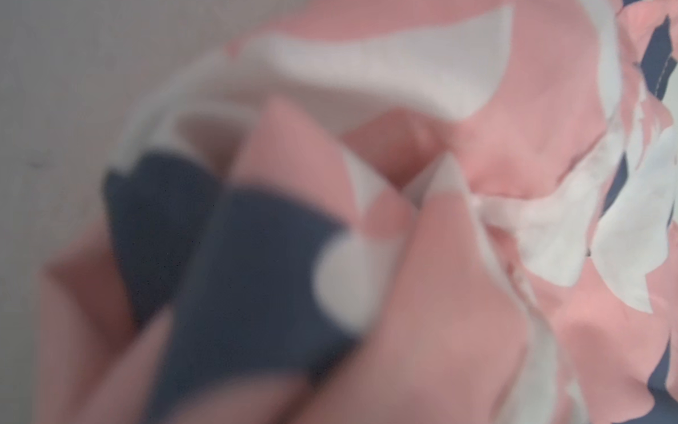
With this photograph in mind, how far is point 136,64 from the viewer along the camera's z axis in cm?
7.3

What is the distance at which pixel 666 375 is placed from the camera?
154 millimetres

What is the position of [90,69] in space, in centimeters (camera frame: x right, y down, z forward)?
(-4.2, -2.3, 6.9)

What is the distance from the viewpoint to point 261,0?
0.267ft

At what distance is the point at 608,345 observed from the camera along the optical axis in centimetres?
14.5

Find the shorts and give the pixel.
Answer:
(297, 318)

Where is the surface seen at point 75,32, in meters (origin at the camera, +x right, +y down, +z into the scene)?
(-0.044, -0.028, 0.067)

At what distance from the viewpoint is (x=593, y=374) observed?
0.143 m

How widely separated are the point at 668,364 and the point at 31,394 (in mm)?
215

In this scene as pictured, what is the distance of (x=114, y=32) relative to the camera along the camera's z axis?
0.070 m

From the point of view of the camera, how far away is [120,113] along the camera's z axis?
7.3 cm

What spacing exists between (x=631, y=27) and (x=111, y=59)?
16.6 cm

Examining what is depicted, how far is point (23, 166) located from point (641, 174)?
0.623 feet

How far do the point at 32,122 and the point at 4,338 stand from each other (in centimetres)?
3.4

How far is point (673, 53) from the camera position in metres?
0.156
